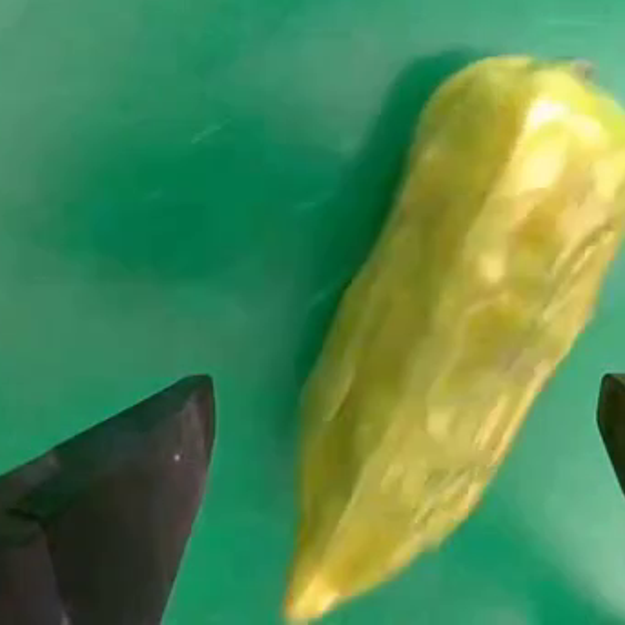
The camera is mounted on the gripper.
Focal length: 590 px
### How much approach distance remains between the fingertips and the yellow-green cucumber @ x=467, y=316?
Roughly 10 mm

